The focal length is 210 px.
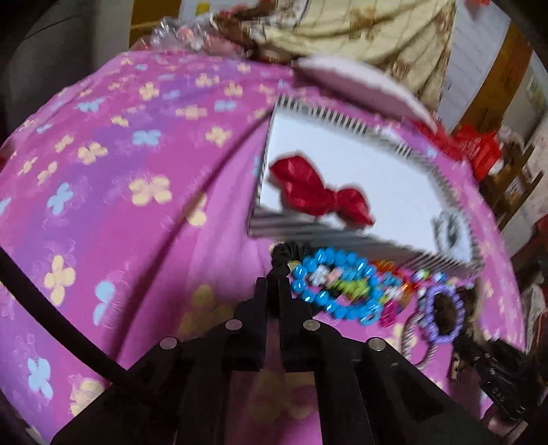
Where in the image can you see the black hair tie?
(286,255)

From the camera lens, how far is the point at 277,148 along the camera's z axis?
0.24 metres

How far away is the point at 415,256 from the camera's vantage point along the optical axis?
163 mm

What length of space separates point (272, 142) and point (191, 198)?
0.13 metres

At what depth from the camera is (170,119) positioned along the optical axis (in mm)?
231

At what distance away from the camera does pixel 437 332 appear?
13.5 centimetres

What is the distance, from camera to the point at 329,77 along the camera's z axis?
390 millimetres

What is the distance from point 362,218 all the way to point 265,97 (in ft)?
0.98

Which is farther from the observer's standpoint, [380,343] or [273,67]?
[273,67]

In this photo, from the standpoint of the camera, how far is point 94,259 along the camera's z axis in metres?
0.12

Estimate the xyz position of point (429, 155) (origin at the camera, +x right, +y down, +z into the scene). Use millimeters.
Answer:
(427, -205, 438)

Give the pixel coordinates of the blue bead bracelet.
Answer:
[337, 282]

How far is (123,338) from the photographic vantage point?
9.7cm

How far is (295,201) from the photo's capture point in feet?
0.54

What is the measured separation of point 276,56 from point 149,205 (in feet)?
2.60

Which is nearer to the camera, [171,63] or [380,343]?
[380,343]

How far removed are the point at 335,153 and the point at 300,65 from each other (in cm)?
26.9

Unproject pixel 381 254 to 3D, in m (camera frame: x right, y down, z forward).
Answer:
(0.093, 0.021, 0.166)
